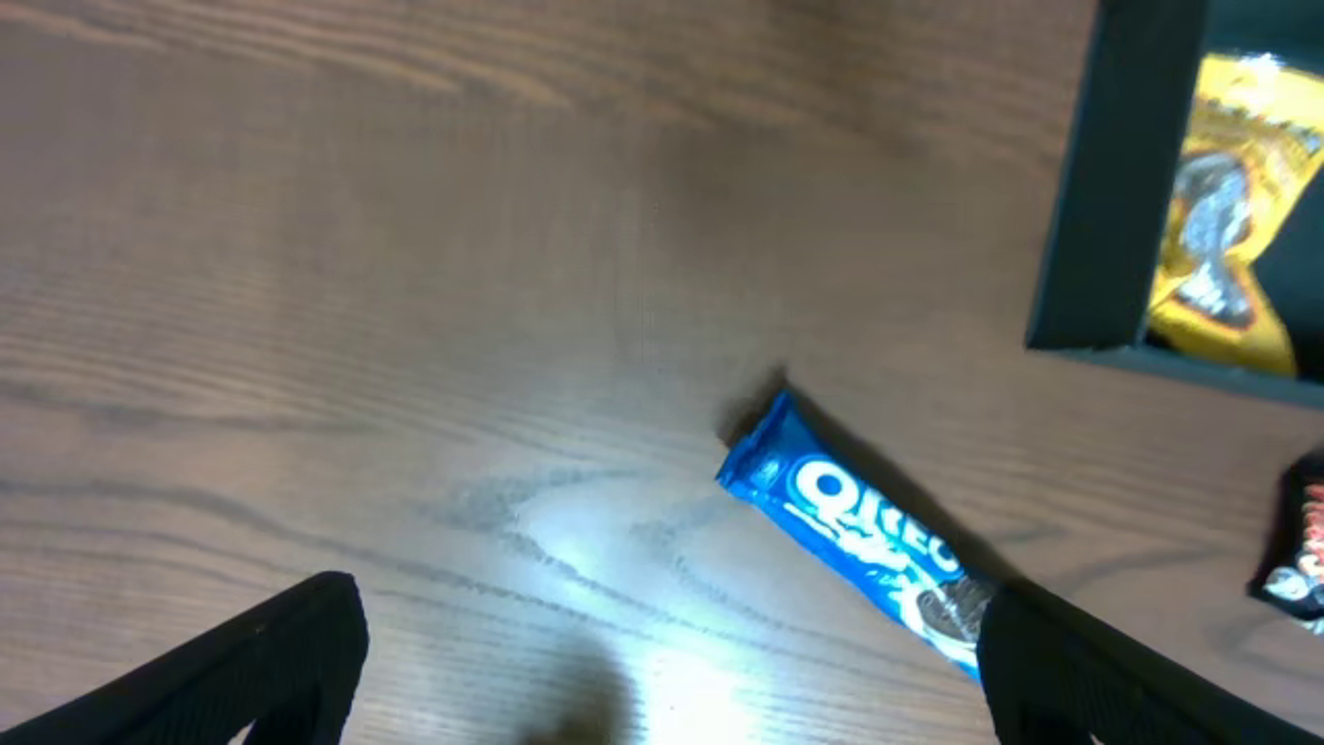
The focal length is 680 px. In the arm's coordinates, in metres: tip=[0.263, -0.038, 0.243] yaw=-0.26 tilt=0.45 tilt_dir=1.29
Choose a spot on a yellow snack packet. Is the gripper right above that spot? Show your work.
Yellow snack packet: at (1252, 154)
Where the gripper would land: (661, 434)
Gap right in the picture ≈ 0.264 m
Gap up in the picture ≈ 0.131 m
Picture right, in the arm's axes = (cos(yaw), sin(yaw)) = (cos(-0.26), sin(-0.26)) = (0.966, -0.257)
Picture up, in the arm's axes = (-sin(yaw), cos(yaw)) = (0.257, 0.966)
Move = gap right × picture right + gap up × picture up = 0.264 × (0.966, -0.257) + 0.131 × (0.257, 0.966) = (0.289, 0.059) m
Goal = tip + move = (0.263, -0.038) + (0.289, 0.059) = (0.552, 0.021) m
Distance to move = √(0.289² + 0.059²) = 0.295 m
Lined up (within 0.02 m)? 0.295 ≥ 0.02, so no
